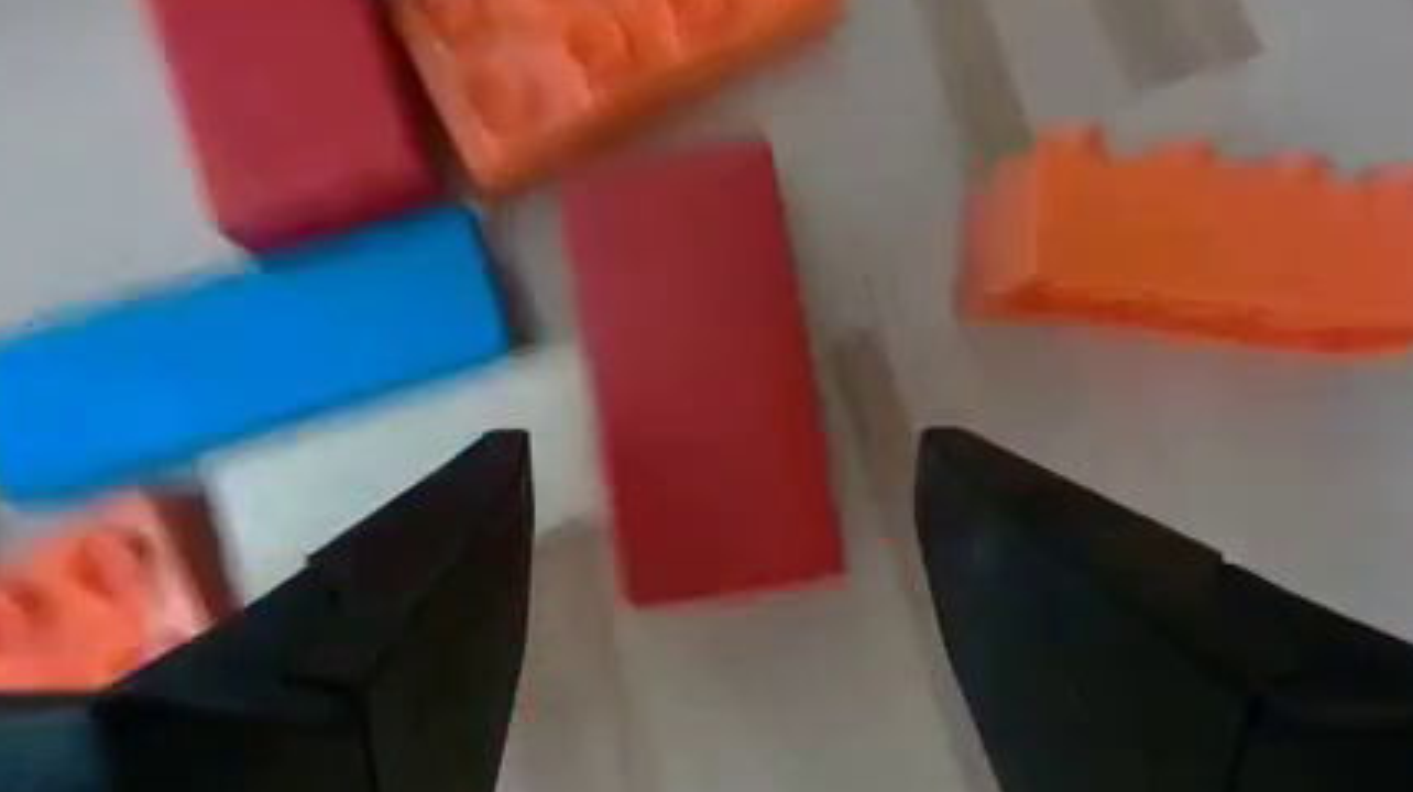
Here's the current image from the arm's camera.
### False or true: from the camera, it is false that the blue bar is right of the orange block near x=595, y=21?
true

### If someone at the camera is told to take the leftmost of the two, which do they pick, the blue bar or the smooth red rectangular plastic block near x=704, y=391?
the blue bar

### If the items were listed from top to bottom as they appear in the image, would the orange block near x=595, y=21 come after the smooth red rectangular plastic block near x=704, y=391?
no

